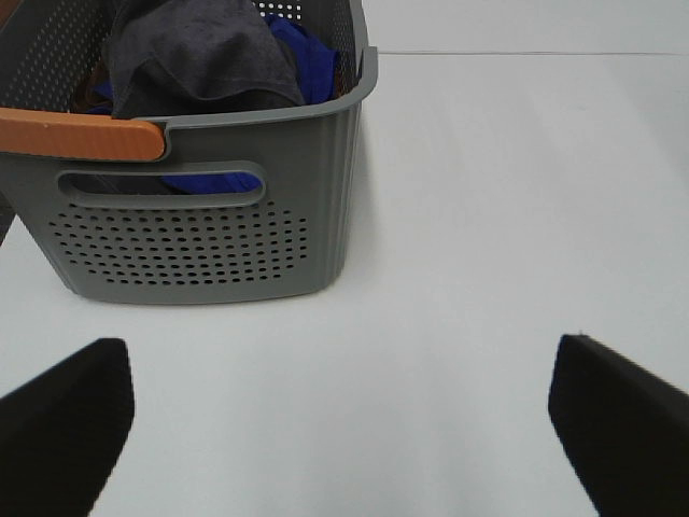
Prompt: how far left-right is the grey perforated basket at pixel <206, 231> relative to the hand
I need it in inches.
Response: 3.4 in to the left

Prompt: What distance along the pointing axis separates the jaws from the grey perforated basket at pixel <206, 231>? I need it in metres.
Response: 0.231 m

